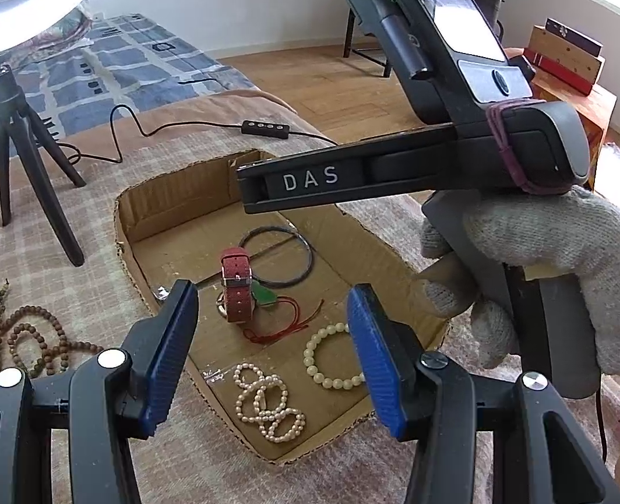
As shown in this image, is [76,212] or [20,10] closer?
[20,10]

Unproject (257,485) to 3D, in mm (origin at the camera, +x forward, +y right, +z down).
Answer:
(207, -30, 163)

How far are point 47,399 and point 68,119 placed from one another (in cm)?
62.4

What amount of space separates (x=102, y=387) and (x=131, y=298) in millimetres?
246

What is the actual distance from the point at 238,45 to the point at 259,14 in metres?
0.204

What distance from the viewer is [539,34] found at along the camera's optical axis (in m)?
1.245

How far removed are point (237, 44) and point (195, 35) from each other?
24.6 centimetres

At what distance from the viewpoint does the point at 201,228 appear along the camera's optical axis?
0.349m

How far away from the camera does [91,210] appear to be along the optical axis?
1.146 ft

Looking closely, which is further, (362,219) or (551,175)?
(362,219)

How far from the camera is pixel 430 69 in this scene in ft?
0.330

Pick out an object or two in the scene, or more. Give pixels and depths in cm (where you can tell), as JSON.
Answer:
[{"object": "blue bangle", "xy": [277, 256]}, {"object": "coiled pearl necklace", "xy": [268, 405]}, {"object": "cream bead bracelet", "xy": [333, 355]}, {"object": "red watch", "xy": [236, 285], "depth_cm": 25.1}, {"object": "black tripod", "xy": [35, 167], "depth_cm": 25.2}, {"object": "brown bead necklace", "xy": [35, 346]}]

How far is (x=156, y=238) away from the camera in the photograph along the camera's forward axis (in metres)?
0.330

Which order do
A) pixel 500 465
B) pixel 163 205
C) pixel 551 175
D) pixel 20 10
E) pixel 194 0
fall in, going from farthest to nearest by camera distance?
pixel 194 0, pixel 163 205, pixel 20 10, pixel 551 175, pixel 500 465

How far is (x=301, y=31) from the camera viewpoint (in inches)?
68.98

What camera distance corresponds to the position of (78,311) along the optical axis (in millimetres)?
267

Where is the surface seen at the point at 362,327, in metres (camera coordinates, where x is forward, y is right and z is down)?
(0.109, 0.016, 0.024)

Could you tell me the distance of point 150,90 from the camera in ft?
1.942
